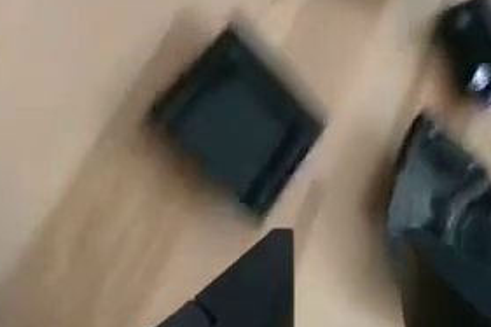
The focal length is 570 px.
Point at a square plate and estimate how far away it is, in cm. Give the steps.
Position in the image: (240, 119)
Endpoints: (185, 71), (292, 174)
Apparent span = sqrt((292 - 185)^2 + (174 - 71)^2) = 149 px
Physical span: about 6.1 cm
Depth = focal length * physical span / apparent span = 570 * 6.1 / 149 = 23.3 cm
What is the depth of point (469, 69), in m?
0.332
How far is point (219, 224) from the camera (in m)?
0.227
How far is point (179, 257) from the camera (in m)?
0.214
